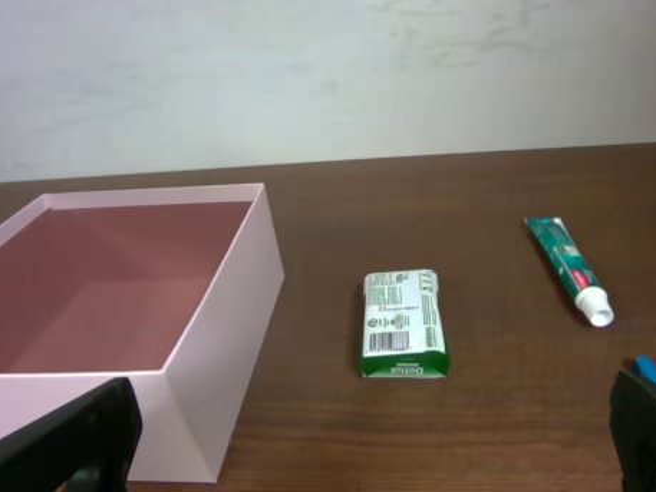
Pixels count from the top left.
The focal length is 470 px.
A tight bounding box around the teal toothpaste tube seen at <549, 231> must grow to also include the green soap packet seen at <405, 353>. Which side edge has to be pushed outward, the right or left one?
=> left
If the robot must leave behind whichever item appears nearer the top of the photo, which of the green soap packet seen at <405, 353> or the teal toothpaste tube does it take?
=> the green soap packet
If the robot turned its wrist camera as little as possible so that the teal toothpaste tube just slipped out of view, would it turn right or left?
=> left
